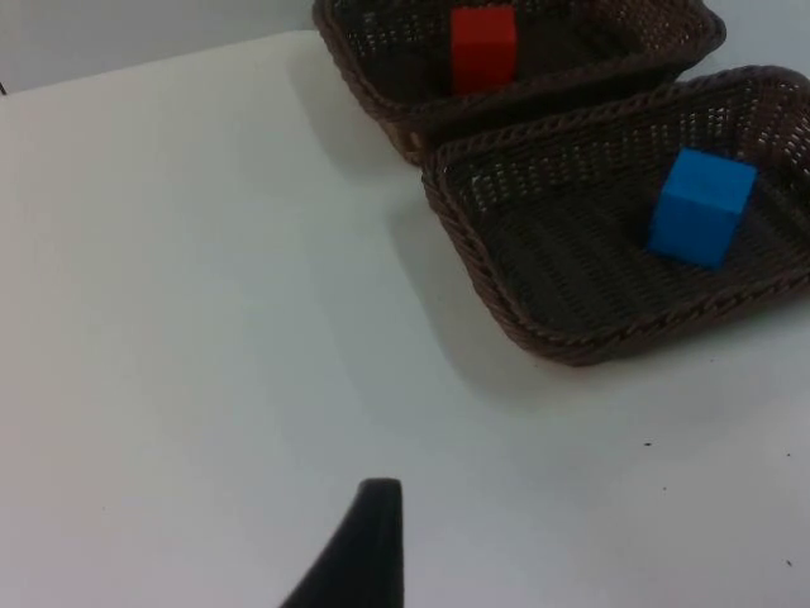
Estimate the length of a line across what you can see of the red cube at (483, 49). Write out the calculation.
Physical size ≈ 4.8 cm
Endpoints: (452, 51), (516, 48)
Size in pixels = √((516 - 452)² + (51 - 48)²) = 64 px
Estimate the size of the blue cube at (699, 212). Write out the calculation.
Physical size ≈ 7.0 cm
Endpoints: (683, 261), (718, 157)
Size in pixels = √((718 - 683)² + (261 - 157)²) = 110 px
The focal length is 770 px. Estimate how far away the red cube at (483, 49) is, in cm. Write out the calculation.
Depth = focal length × physical size / size in pixels = 770 × 4.8 / 64 = 57.8 cm
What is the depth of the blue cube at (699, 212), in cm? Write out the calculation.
Depth = focal length × physical size / size in pixels = 770 × 7.0 / 110 = 49.0 cm
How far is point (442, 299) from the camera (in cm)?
52.1
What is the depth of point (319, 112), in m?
0.657
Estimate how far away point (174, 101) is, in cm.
67.0
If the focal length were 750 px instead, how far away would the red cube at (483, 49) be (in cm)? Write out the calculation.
Depth = focal length × physical size / size in pixels = 750 × 4.8 / 64 = 56.2 cm
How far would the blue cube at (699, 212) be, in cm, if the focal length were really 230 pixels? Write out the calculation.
Depth = focal length × physical size / size in pixels = 230 × 7.0 / 110 = 14.6 cm
